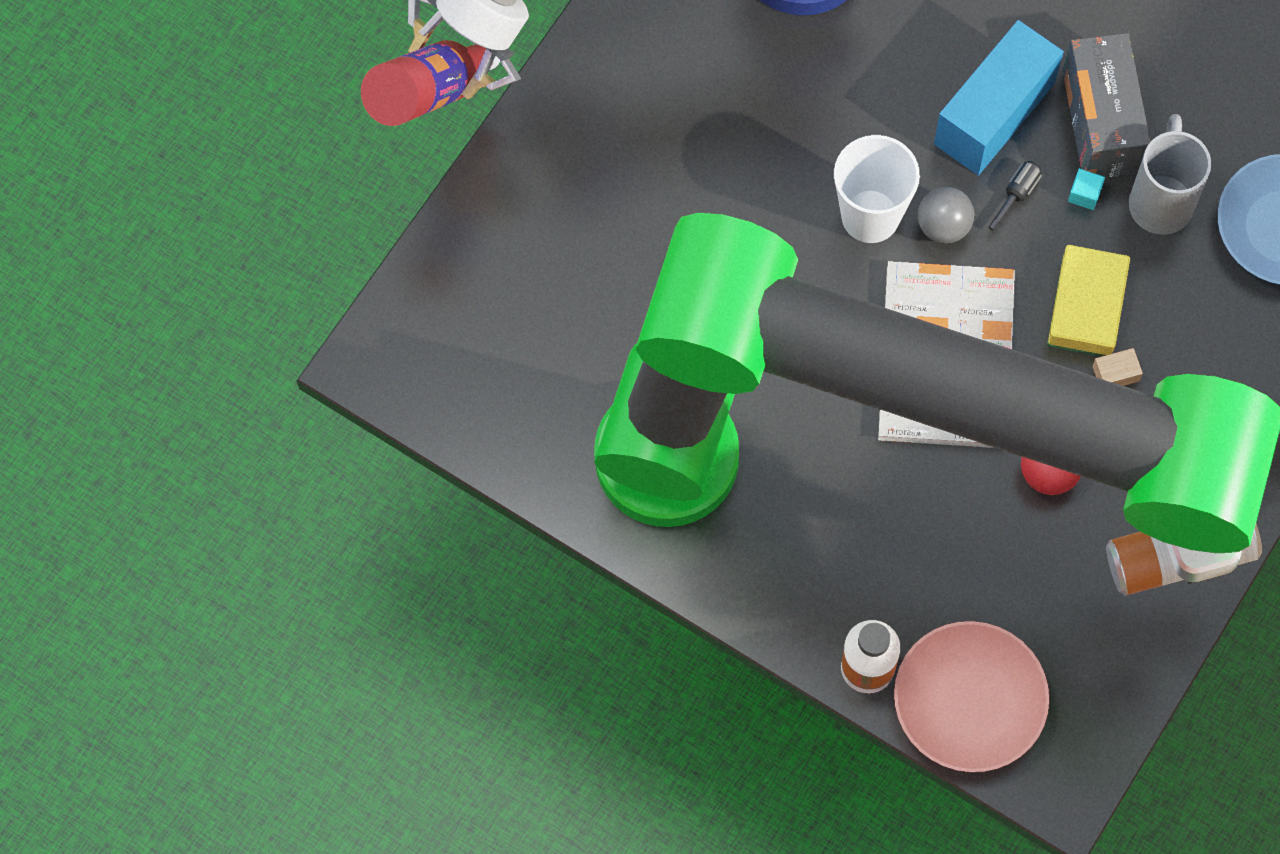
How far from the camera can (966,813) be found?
368.5 cm

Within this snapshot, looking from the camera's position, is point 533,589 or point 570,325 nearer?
point 570,325

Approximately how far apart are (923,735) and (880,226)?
511mm

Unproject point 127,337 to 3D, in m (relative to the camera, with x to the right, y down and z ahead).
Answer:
(-0.653, -0.114, 3.898)

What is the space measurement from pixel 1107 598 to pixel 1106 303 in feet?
0.974

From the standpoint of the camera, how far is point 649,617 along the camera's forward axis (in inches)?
148.40

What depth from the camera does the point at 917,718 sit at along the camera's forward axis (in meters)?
2.932

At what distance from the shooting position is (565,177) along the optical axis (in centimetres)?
313.2

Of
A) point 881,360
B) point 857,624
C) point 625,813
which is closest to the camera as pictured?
point 881,360

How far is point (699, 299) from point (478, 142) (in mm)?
672

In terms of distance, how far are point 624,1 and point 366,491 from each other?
88.3 centimetres

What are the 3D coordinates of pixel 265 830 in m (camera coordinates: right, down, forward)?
(-0.452, 0.486, 3.689)

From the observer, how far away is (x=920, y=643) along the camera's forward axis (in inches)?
115.58

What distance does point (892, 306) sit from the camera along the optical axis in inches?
120.72

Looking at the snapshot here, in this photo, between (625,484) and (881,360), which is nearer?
(881,360)

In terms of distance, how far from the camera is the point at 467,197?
10.257 feet

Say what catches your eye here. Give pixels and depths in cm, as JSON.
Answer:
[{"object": "cup", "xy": [875, 186], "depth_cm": 311.0}]

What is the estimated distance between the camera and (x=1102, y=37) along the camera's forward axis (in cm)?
309.6
